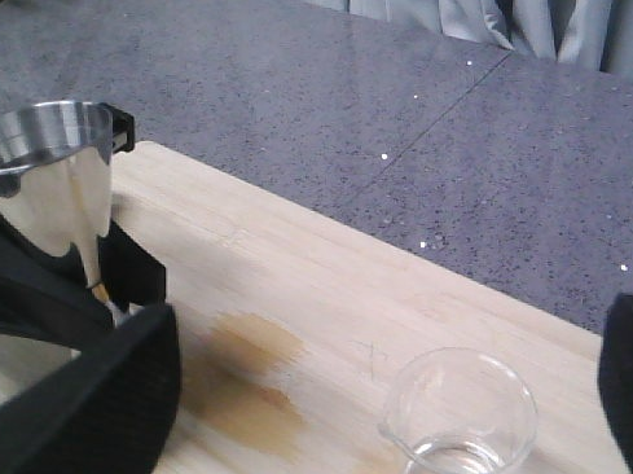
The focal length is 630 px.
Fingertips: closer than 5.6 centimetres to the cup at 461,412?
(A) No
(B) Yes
(A) No

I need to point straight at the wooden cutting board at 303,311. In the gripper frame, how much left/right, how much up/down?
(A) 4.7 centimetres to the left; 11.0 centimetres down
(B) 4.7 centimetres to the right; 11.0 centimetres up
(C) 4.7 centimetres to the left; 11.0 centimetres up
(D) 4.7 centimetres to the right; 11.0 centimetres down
(A) 4.7 centimetres to the left; 11.0 centimetres down

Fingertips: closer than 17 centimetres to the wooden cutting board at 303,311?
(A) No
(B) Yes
(A) No

